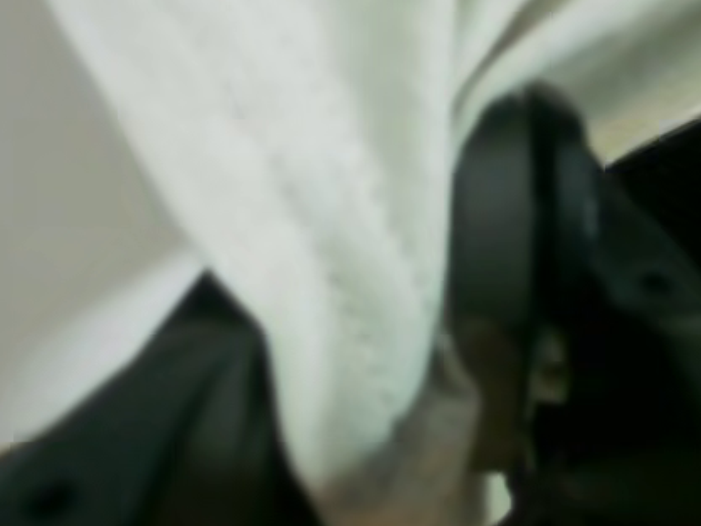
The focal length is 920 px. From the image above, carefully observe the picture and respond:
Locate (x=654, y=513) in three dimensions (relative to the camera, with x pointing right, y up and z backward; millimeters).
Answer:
(28, -23, -82)

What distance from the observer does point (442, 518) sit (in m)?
0.104

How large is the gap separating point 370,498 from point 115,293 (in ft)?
0.433

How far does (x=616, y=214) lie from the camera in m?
0.100

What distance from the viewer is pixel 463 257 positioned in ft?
0.334

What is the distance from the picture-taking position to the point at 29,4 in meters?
0.188

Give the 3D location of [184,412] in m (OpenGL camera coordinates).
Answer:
(-0.013, -0.012, -0.078)

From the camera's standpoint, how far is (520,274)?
100mm

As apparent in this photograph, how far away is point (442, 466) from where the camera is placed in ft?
0.339

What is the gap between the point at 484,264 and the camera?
0.332 ft

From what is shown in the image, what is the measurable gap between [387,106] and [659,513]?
54mm

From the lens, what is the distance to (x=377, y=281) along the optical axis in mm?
100

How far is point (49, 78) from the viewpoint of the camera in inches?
7.69

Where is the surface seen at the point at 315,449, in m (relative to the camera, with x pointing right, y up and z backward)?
(-0.003, -0.019, -0.099)
